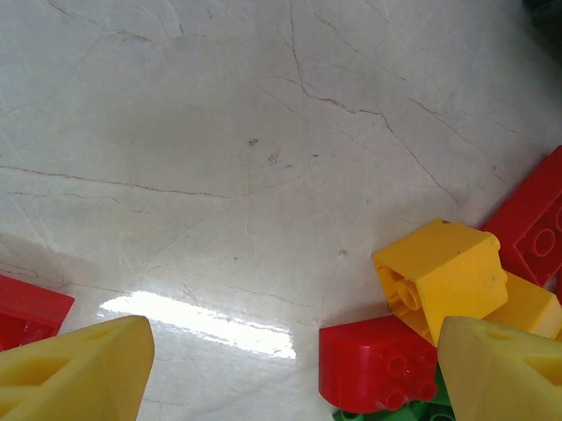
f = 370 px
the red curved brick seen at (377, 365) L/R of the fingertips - Right
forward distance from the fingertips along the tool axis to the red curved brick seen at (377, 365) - 34 mm
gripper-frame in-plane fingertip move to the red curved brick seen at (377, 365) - 34 mm to the right, then 53 mm down
